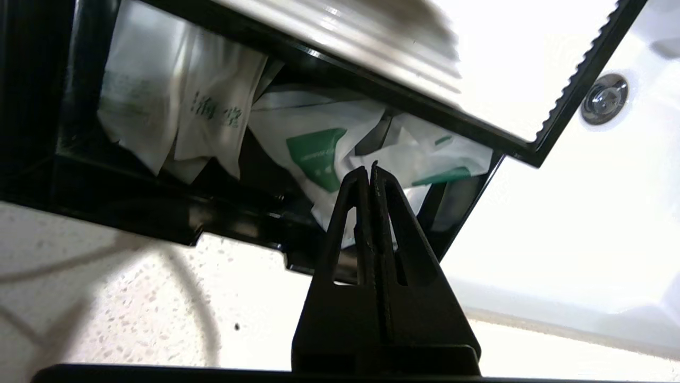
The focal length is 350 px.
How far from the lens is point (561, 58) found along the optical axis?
0.452ft

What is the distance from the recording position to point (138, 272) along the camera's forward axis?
22.2 centimetres

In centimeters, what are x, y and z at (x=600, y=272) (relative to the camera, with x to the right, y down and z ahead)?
(38.7, 11.0, 50.5)

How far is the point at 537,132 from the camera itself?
14.7 cm

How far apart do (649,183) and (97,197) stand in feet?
2.098

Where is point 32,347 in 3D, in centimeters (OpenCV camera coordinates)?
(-20.5, 10.1, 23.3)

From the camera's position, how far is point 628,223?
1.629 feet

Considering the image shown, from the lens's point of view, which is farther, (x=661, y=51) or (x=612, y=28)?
(x=661, y=51)

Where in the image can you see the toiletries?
(313, 155)

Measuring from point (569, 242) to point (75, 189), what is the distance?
1.820 ft

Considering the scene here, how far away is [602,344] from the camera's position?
1.227 feet

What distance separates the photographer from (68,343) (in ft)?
0.777

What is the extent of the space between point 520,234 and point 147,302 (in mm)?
433

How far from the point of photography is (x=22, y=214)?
0.196 meters

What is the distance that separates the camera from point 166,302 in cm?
23.5

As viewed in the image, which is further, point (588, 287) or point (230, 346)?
point (588, 287)

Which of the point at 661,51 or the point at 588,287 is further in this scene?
the point at 588,287

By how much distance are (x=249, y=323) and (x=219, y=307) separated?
2.6 centimetres
